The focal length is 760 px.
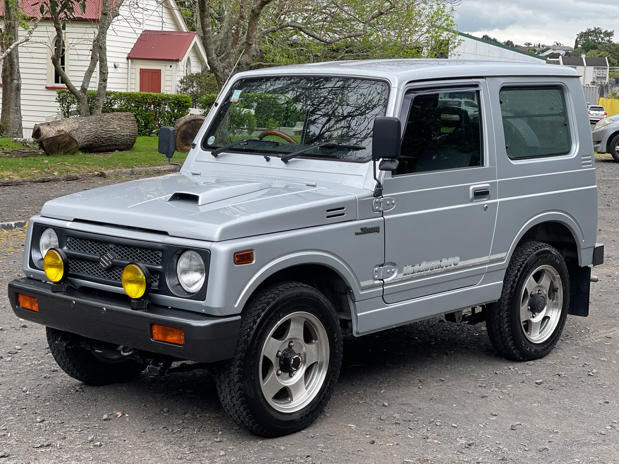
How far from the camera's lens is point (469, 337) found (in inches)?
251

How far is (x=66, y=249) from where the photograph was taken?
4.22 m

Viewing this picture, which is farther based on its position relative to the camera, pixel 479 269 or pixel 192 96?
pixel 192 96

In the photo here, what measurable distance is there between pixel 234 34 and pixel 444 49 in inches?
298

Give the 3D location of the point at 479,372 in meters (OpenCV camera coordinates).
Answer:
(1.22, 1.01, 5.45)

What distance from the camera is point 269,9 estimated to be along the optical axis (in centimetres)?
1789

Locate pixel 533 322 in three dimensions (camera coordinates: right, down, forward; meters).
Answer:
(1.69, 0.68, 5.74)

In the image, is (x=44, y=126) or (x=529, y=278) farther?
(x=44, y=126)

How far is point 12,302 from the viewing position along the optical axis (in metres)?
4.43

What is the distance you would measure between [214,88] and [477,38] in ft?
50.6

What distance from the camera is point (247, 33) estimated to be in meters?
15.0

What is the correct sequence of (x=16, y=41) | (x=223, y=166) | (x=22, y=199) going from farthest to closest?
(x=16, y=41), (x=22, y=199), (x=223, y=166)

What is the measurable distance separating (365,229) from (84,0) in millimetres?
12237

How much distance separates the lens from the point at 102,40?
19703 mm

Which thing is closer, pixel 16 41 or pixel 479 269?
pixel 479 269

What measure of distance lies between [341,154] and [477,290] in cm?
137

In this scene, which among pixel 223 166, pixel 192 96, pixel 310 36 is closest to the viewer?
pixel 223 166

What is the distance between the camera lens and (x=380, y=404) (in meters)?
4.74

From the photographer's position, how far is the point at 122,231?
13.1ft

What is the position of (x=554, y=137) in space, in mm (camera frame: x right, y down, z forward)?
(1876, -725, 5828)

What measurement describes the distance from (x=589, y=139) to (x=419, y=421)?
9.49ft

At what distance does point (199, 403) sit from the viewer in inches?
184

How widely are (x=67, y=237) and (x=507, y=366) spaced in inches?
128
